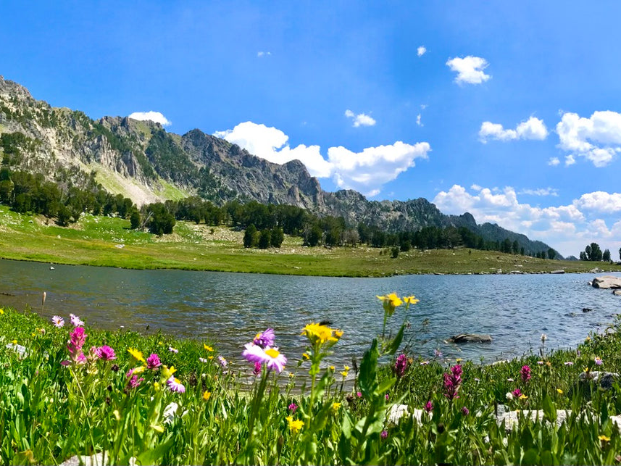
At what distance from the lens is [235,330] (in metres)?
20.9

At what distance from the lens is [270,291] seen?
4549 cm

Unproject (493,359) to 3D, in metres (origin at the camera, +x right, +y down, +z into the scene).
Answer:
(7.69, 5.32, 16.16)

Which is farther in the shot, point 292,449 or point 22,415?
point 22,415

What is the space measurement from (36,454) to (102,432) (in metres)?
0.45

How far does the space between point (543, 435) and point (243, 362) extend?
478 inches

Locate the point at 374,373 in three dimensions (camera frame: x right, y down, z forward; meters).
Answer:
(0.36, 0.80, 2.17)

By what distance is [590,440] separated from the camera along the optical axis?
2833 mm

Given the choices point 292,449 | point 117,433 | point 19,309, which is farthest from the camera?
point 19,309

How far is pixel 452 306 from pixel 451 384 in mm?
35993

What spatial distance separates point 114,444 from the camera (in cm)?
206

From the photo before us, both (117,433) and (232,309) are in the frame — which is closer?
(117,433)

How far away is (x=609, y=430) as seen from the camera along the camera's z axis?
2982 millimetres

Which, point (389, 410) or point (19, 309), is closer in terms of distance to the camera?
point (389, 410)

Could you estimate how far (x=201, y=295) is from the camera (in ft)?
120

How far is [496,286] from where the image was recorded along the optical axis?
66627 millimetres

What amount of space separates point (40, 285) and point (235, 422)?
1487 inches

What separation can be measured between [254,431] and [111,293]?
3471cm

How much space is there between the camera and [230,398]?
15.0ft

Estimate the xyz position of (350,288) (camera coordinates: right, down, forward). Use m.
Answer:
(5.90, 8.31, 56.79)

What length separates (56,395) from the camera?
389 cm

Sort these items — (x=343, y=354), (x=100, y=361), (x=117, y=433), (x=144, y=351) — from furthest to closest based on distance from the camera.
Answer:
(x=343, y=354), (x=144, y=351), (x=100, y=361), (x=117, y=433)

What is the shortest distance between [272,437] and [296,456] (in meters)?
0.30
